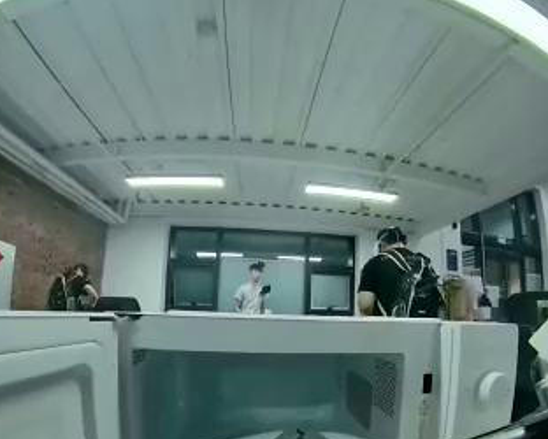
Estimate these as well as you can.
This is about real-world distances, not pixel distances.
Prompt: Compute the norm of the vector from the spot at (283, 143) to the spot at (359, 130).
Response: Approx. 0.85 metres.

Prompt: Distance between the spot at (266, 62) and the spot at (471, 100) please
Response: Approx. 1.83 metres.

Prompt: Looking at this photo, what's the depth of the spot at (324, 132)?
Response: Approx. 2.95 metres.

Prompt: I want to know how far the spot at (471, 100) is from the camera.
Response: Approx. 2.14 metres.

Prompt: Depth of the spot at (311, 274) from the viewer?
Response: Approx. 4.92 metres.

Prompt: How far is the spot at (260, 183) away from the spot at (324, 132)?
Response: Approx. 1.52 metres.

Prompt: Depth estimate for the spot at (283, 143), please.
Response: Approx. 3.19 metres.

Prompt: whether the spot at (260, 183) is farther from the viewer than the spot at (266, 62)
Response: Yes.

